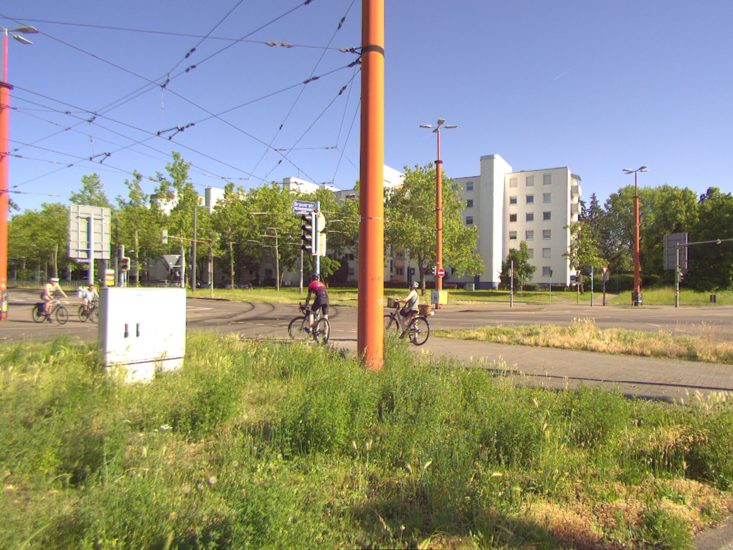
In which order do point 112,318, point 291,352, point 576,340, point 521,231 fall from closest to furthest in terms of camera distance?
point 112,318
point 291,352
point 576,340
point 521,231

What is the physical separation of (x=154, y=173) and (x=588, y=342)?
4552 cm

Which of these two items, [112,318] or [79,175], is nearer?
[112,318]

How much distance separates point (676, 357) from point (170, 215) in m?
47.3

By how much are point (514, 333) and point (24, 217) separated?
71981 mm

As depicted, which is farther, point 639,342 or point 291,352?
point 639,342

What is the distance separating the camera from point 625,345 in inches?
401

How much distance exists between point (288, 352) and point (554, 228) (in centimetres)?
6831

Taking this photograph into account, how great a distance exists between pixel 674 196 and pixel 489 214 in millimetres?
32196

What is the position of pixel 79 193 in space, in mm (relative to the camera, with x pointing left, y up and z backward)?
(34097, 9305, -56198)

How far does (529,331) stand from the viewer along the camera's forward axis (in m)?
12.1

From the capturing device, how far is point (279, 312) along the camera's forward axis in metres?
24.4

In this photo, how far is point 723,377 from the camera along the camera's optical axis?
22.9 ft

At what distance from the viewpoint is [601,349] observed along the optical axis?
1020cm

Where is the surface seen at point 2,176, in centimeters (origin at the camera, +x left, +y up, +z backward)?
(1613, 419, -2122)

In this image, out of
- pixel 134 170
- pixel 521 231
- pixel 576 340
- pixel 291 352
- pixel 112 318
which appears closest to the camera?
pixel 112 318

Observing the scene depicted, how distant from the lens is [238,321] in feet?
62.5

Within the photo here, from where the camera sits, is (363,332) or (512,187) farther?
(512,187)

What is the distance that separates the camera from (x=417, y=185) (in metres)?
55.2

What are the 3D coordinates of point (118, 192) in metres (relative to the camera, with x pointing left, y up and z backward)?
(27.52, 8.84, -52.32)

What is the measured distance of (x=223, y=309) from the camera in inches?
1064

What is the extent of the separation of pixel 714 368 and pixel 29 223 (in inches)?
3430

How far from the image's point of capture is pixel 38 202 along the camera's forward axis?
65.8m
